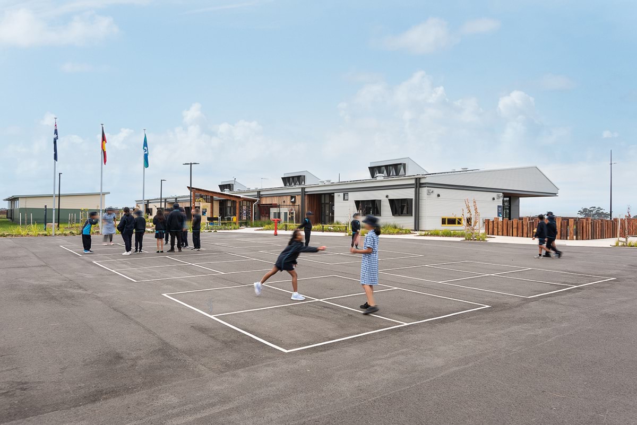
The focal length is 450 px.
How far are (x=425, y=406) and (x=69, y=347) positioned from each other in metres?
4.80

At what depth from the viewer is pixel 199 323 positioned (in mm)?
7477

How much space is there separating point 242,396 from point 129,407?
1076 millimetres

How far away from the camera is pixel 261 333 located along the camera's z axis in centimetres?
694

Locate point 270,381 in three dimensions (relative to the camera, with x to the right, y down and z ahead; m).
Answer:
(-0.53, 1.87, 4.94)

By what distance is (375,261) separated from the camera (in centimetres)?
834

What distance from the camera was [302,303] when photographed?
9.16 m

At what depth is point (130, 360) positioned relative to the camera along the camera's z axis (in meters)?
5.67

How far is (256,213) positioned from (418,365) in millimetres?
48502

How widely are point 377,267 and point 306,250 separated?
1475 mm

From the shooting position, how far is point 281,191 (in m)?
50.7

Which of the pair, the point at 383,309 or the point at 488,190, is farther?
the point at 488,190

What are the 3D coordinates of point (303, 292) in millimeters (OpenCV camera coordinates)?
(-354, 1865, 10484)

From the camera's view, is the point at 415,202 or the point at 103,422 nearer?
the point at 103,422

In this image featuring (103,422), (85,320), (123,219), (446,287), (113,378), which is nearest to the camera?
(103,422)

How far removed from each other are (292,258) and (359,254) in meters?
10.2

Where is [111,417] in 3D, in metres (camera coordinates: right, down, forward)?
(-1.88, 1.87, 4.07)

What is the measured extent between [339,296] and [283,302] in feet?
4.62

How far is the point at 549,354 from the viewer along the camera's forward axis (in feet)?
19.4

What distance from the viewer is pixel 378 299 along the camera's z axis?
9.65 meters

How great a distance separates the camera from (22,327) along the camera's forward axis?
7137 millimetres

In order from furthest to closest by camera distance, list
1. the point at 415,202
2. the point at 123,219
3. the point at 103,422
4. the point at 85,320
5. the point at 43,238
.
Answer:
the point at 415,202 → the point at 43,238 → the point at 123,219 → the point at 85,320 → the point at 103,422

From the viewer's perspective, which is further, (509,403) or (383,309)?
(383,309)
